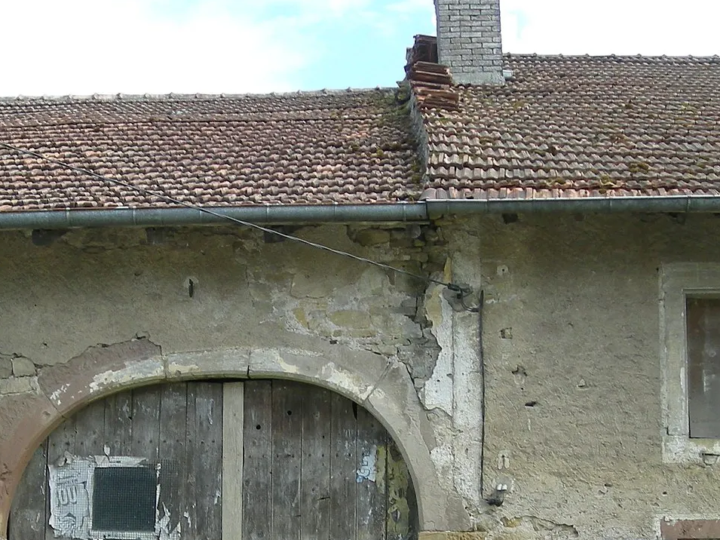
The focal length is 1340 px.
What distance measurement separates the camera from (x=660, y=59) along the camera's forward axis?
1209 centimetres

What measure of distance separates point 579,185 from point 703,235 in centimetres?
91

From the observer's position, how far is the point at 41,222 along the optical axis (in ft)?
26.3

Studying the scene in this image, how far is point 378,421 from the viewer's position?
326 inches

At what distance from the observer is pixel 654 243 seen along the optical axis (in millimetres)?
8310

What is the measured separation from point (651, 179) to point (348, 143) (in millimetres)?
2256

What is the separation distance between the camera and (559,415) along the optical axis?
318 inches

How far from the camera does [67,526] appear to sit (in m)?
8.31

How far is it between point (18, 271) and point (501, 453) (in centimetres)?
321

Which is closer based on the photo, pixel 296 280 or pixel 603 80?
pixel 296 280

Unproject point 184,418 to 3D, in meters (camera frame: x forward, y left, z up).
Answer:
(8.37, 1.11, -0.93)

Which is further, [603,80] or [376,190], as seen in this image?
[603,80]

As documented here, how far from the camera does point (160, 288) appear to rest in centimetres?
836

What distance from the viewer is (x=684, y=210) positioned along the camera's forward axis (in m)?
7.91

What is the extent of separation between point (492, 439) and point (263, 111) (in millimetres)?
3876

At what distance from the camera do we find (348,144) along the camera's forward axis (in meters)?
9.38

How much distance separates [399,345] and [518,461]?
1.01 metres

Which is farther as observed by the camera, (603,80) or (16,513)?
(603,80)

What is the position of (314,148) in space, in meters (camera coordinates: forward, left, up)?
(9.34, 0.31, 0.83)

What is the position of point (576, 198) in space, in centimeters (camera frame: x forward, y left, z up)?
(788, -126, 41)

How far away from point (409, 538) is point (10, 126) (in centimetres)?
472
